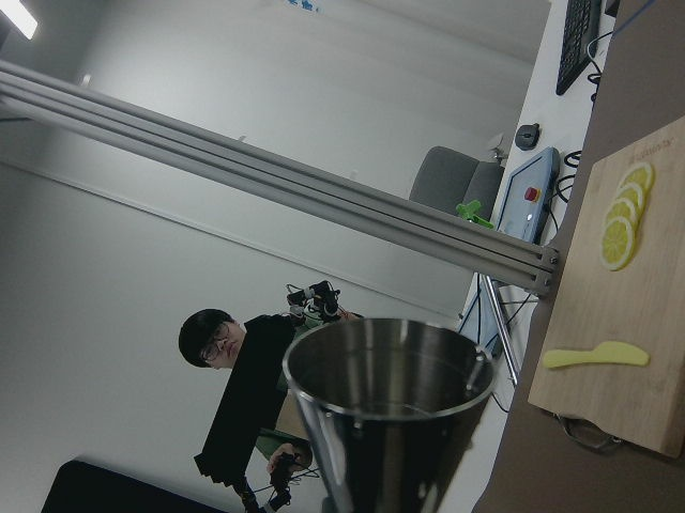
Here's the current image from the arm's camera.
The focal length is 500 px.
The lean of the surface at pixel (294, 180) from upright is 3 degrees.
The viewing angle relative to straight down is 87 degrees.
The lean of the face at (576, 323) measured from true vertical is 89 degrees.
